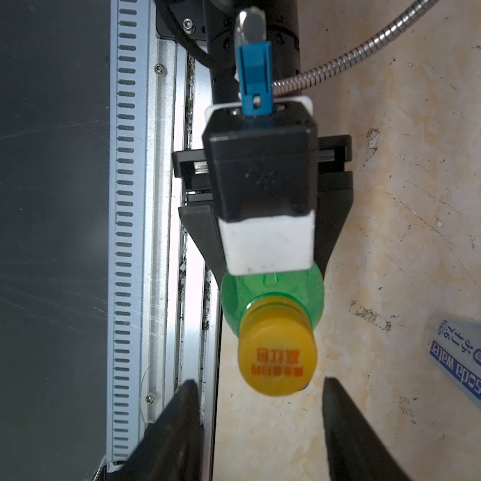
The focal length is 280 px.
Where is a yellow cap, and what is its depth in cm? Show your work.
Position in the image: (278, 355)
Edges: (238, 346), (316, 346)
Apparent size = 316 - 238 = 78 px
True size ≈ 2.7 cm
Depth = focal length · true size / apparent size = 280 · 2.7 / 78 = 9.7 cm
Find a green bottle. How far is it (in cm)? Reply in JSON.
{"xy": [273, 305], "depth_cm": 10.3}
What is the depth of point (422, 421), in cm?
35.1
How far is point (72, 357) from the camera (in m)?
0.336
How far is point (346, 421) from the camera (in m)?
0.074
